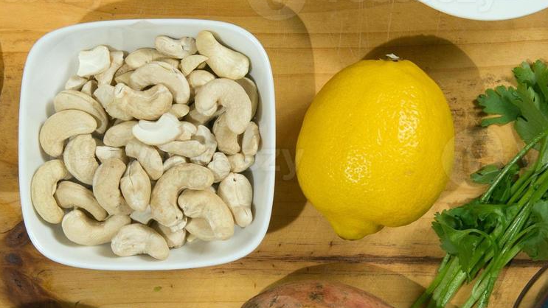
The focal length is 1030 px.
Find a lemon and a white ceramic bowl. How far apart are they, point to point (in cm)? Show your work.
Lemon: at (375, 147), depth ≈ 41.0 cm
White ceramic bowl: at (130, 38), depth ≈ 44.5 cm
Difference across the image ≈ 11.5 cm
Depth difference = 44.5 − 41.0 = 3.5 cm
Distance = √(difference across the image² + depth difference²) = √(11.5² + 3.5²) = 12.0 cm
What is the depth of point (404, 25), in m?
0.473
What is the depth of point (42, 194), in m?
0.427
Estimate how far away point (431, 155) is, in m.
0.420
